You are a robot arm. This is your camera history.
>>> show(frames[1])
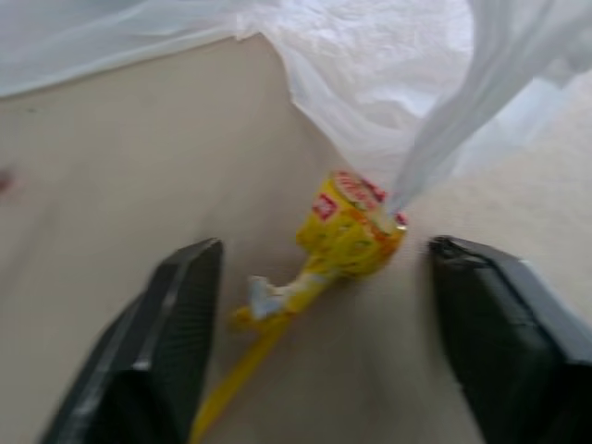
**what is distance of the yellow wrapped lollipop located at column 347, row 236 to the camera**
3.6 in.

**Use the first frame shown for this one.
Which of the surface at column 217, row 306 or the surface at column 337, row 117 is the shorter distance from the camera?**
The surface at column 217, row 306.

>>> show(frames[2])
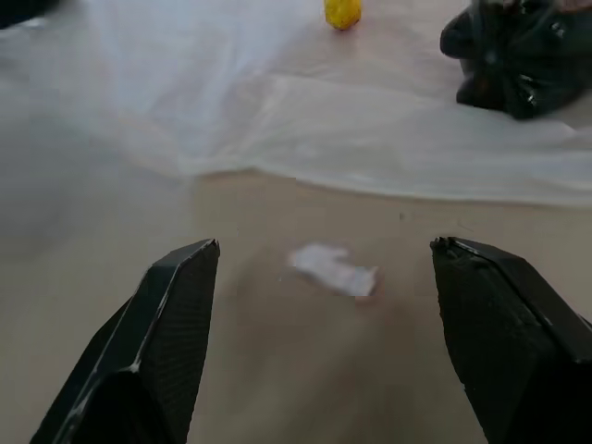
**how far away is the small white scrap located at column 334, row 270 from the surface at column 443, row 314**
1.4 in.

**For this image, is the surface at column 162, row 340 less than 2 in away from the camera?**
No.

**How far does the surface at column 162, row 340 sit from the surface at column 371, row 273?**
2.7 in.

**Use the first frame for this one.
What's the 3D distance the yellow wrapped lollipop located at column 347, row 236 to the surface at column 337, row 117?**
1.8 in.

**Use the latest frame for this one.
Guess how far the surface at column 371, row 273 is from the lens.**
4.4 in.

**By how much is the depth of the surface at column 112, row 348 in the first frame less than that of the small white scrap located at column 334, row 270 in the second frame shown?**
2.1 in.

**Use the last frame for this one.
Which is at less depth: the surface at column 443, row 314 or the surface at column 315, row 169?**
The surface at column 443, row 314.

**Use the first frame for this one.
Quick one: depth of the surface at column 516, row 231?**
4.1 in.

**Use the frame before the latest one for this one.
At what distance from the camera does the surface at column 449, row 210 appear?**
4.1 in.

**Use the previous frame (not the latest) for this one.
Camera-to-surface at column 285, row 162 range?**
4.7 in.

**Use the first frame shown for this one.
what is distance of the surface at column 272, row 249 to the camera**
4.2 in.

